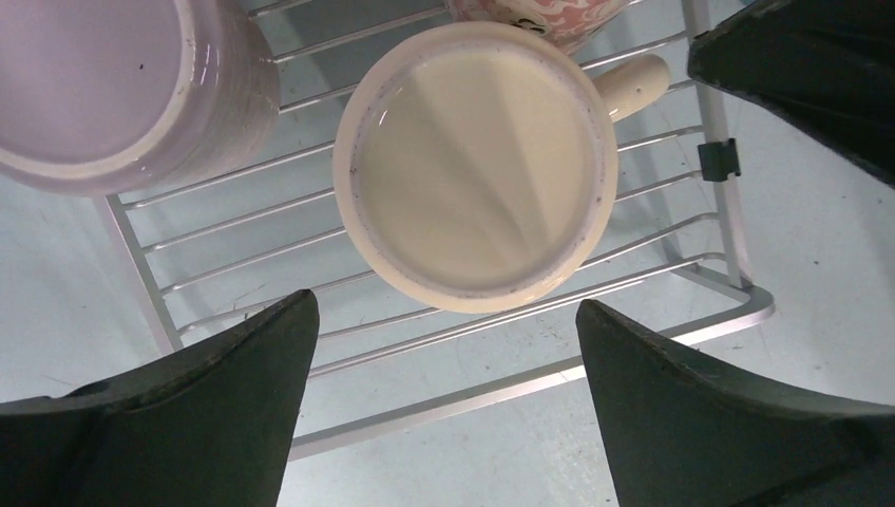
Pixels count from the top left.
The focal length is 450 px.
Prompt: Where does the dish rack at (728, 284) sit laterally compared with the fingertips?
A: 153 mm right
B: 153 mm left
Response: A

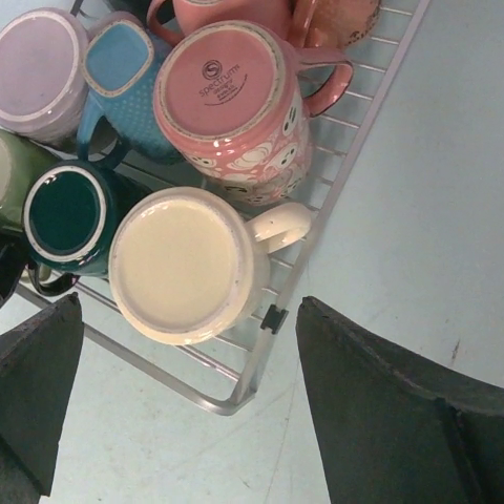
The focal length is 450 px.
Prompt: Where does the teal mug at (82, 198) sit laterally compared with the fingertips?
A: 76 mm left
B: 76 mm right
Response: A

